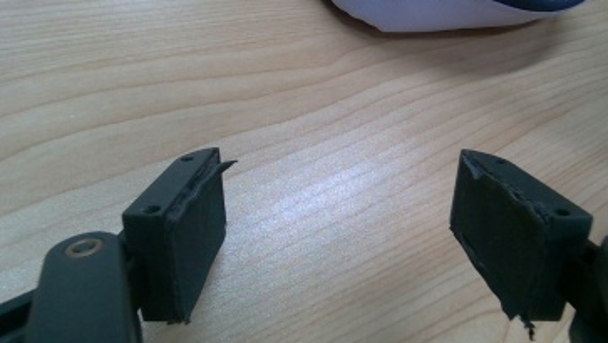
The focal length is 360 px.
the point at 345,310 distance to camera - 11 centimetres
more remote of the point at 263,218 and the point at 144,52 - the point at 144,52
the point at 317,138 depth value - 14 centimetres
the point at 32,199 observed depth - 10 centimetres
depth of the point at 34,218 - 10 centimetres
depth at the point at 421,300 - 12 centimetres
